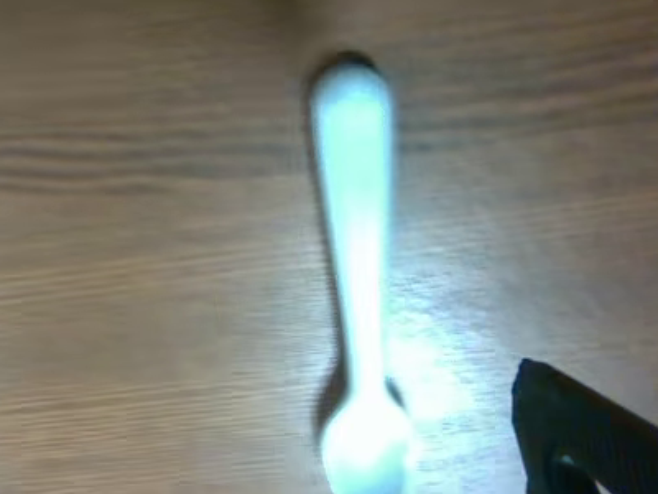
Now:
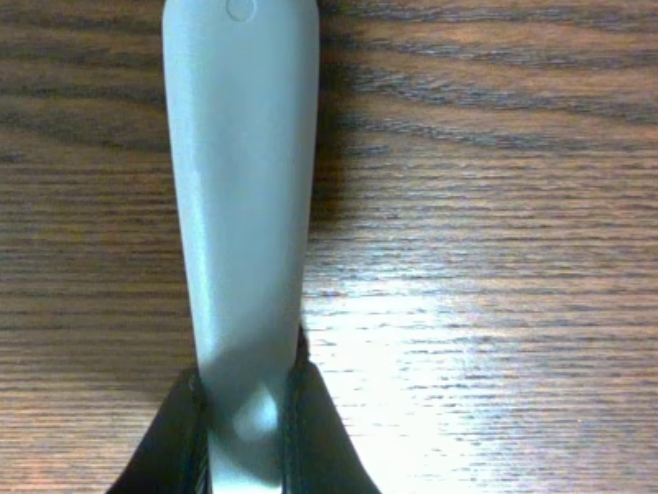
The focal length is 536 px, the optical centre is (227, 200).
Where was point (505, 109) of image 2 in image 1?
[417, 130]
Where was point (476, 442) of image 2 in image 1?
[431, 313]
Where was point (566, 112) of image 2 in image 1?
[451, 127]
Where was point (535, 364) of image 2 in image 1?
[458, 265]
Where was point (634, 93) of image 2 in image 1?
[487, 112]
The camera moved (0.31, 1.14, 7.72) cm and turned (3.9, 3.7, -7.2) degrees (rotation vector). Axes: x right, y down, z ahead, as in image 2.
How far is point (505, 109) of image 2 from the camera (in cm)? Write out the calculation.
Same point in image 1: (417, 130)
Lens distortion: small
Without the rotation = (417, 130) rotated by (-3.9, -3.7, 7.2) degrees = (383, 189)
Shift in x = 383 - 505 = -122 px
Pixels from centre = 383 - 227 = 156 px
Depth = (focal length · move right - pixels from centre · move ahead) / shift = (536 · 0.31 - 156 · 7.72) / (-122) = (166.16 - 1204.32) / (-122) = -1038.16 / (-122) = 8.5 cm
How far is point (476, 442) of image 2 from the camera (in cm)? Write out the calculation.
Same point in image 1: (431, 313)
Lens distortion: small
Without the rotation = (431, 313) rotated by (-3.9, -3.7, 7.2) degrees = (378, 371)
Shift in x = 378 - 476 = -98 px
Pixels from centre = 378 - 227 = 151 px
Depth = (focal length · move right - pixels from centre · move ahead) / shift = (536 · 0.31 - 151 · 7.72) / (-98) = (166.16 - 1165.72) / (-98) = -999.56 / (-98) = 10.2 cm
